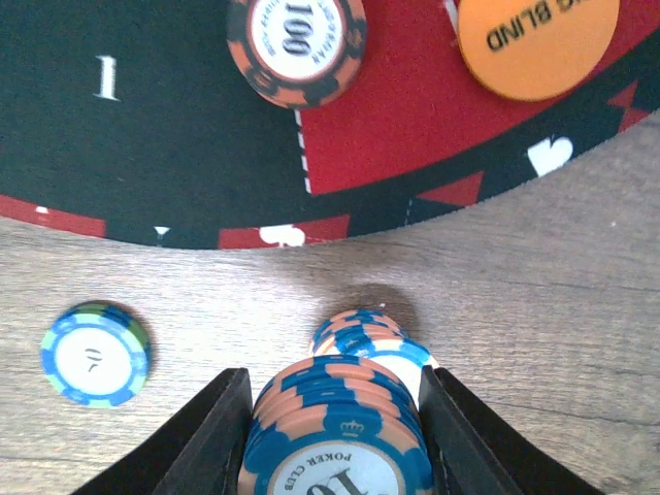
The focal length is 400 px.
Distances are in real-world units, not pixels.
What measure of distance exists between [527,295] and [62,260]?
0.576 feet

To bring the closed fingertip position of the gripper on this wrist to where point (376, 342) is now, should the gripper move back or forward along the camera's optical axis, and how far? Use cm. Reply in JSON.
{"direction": "forward", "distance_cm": 3.7}

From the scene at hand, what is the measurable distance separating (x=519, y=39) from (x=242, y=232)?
11.0 cm

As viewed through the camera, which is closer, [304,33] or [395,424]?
[395,424]

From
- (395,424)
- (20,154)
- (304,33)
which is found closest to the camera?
(395,424)

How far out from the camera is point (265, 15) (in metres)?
0.113

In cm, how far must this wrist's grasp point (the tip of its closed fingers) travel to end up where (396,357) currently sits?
4.3

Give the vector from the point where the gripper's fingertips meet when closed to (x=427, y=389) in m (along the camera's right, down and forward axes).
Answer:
(0.020, -0.004, -0.008)

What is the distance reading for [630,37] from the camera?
128 mm

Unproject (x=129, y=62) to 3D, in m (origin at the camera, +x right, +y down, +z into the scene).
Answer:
(-0.064, -0.060, 0.129)

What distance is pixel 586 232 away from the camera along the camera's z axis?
5.78 inches

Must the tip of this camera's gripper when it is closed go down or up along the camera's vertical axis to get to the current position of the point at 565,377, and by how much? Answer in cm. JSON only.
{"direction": "down", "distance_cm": 1.9}

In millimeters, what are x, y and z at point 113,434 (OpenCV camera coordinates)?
(-90, 79, 167)

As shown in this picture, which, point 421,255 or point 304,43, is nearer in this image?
point 304,43

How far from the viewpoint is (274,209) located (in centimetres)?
14.1

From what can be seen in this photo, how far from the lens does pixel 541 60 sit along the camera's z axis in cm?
12.6

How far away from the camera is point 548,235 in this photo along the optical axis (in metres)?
0.147

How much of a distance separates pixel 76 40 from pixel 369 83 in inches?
3.73

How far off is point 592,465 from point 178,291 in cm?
18.8

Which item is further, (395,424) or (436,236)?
(436,236)

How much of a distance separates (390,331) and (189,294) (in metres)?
0.076

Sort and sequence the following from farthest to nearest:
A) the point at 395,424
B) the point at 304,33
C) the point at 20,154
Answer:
the point at 20,154 → the point at 304,33 → the point at 395,424

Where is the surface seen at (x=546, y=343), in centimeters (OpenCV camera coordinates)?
(8.6, 3.8, 15.8)

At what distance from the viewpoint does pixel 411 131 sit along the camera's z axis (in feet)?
0.442

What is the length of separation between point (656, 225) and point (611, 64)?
61 mm

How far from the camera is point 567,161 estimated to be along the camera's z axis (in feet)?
0.451

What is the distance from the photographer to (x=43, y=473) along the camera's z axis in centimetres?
17.2
